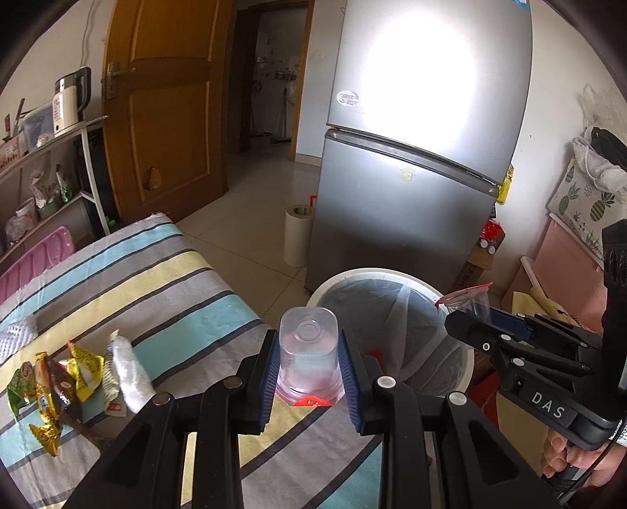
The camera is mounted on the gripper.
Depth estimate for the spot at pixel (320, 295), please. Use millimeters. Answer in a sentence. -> Measured from the camera, the spot at pixel (320, 295) is 320 mm away.
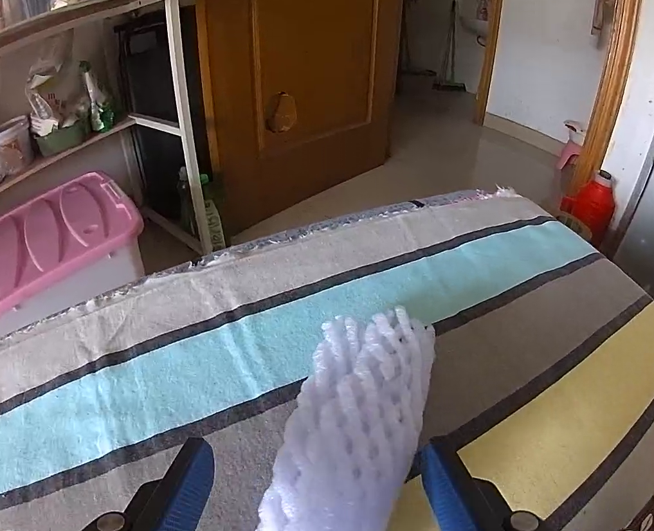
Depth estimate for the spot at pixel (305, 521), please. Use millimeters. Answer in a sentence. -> Measured from the camera, the spot at pixel (305, 521) is 89 mm away.
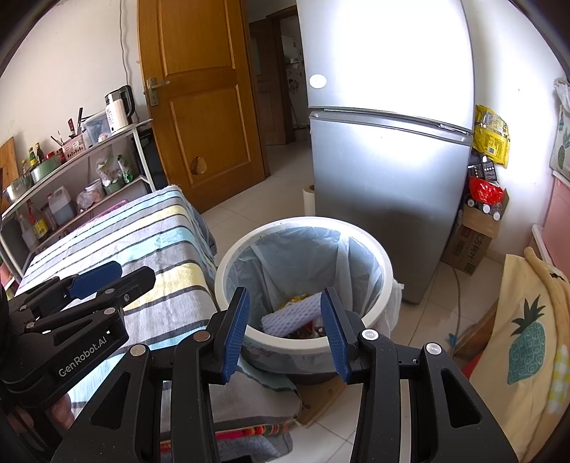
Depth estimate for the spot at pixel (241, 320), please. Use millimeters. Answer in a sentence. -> Measured from the camera, the spot at pixel (241, 320) is 100 mm away.
